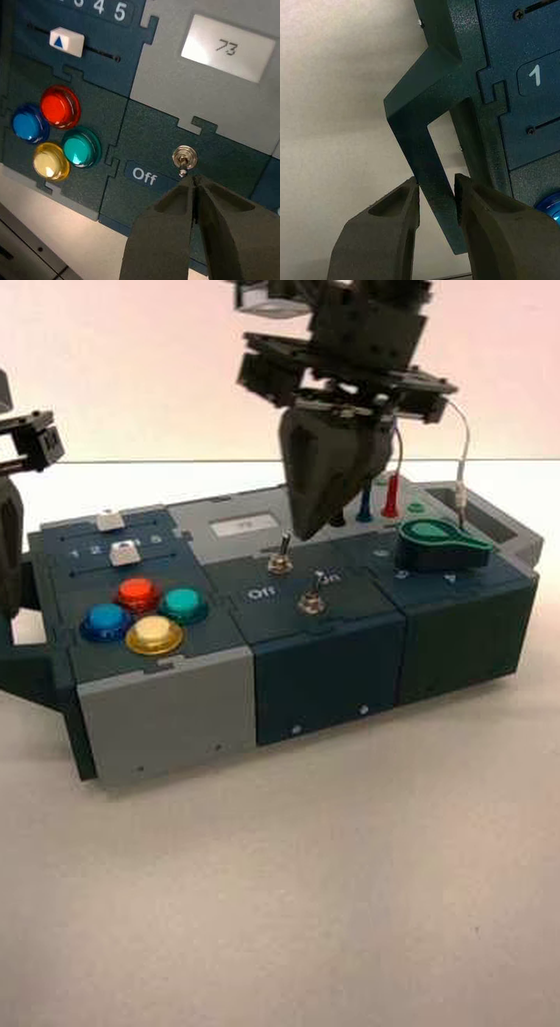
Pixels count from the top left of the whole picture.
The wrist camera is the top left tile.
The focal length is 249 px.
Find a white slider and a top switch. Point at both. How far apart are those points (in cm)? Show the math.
White slider: pixel (66, 42), depth: about 15.3 cm
Top switch: pixel (185, 157), depth: about 16.6 cm
Difference across the image: about 10.4 cm
Depth difference = 16.6 - 15.3 = 1.3 cm
Distance = sqrt(difference across the image^2 + depth difference^2) = sqrt(10.4^2 + 1.3^2) = 10.5 cm
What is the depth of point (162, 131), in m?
0.168
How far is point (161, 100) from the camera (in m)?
0.163
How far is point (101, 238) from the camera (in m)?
0.330
